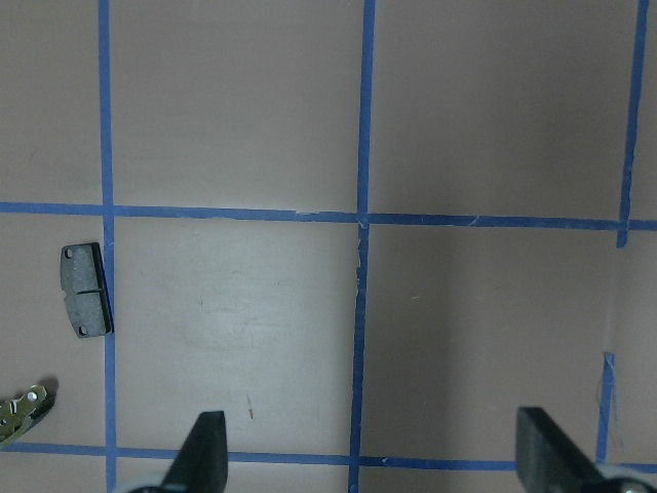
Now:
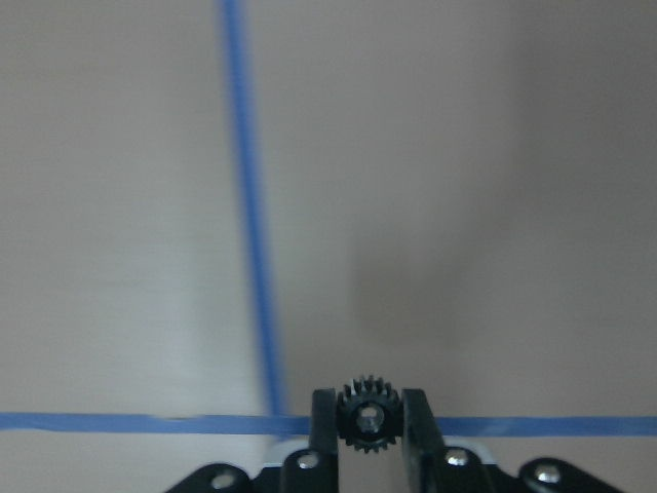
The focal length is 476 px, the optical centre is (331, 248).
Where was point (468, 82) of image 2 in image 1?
[472, 45]
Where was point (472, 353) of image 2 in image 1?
[467, 183]
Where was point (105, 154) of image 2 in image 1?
[285, 68]
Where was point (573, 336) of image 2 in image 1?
[517, 176]
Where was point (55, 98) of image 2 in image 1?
[261, 37]
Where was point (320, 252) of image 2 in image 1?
[394, 126]
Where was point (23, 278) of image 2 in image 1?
[230, 133]
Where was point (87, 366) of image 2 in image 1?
[261, 184]
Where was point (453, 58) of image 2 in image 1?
[466, 33]
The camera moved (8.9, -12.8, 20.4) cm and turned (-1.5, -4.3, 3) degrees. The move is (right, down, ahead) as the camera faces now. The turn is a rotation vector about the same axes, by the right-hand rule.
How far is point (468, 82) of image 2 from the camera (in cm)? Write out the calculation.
In image 1: (472, 45)
Lens distortion: small
Corrected for the turn = (472, 45) rotated by (1.5, 4.3, -3) degrees = (502, 16)
Disparity in y = 16 - 82 = -66 px
Pixels from centre = 16 - 248 = -232 px
Depth = (focal length × move down - pixels from centre × move ahead) / disparity = (476 × (-12.8) - (-232) × 20.4) / (-66) = (-6092.8 - (-4732.8)) / (-66) = -1360 / (-66) = 20.6 cm
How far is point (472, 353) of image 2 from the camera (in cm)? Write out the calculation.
In image 1: (467, 183)
Lens distortion: small
Corrected for the turn = (467, 183) rotated by (1.5, 4.3, -3) degrees = (503, 160)
Disparity in y = 160 - 353 = -193 px
Pixels from centre = 160 - 248 = -88 px
Depth = (focal length × move down - pixels from centre × move ahead) / disparity = (476 × (-12.8) - (-88) × 20.4) / (-193) = (-6092.8 - (-1795.2)) / (-193) = -4297.6 / (-193) = 22.3 cm
